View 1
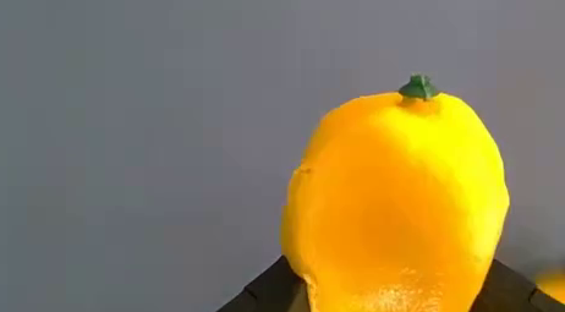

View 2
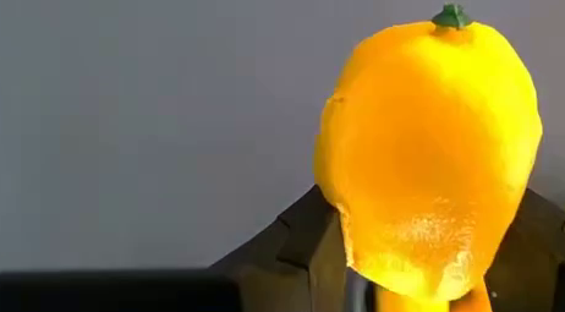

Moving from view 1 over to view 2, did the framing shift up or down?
Down
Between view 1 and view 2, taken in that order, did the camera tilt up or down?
Down
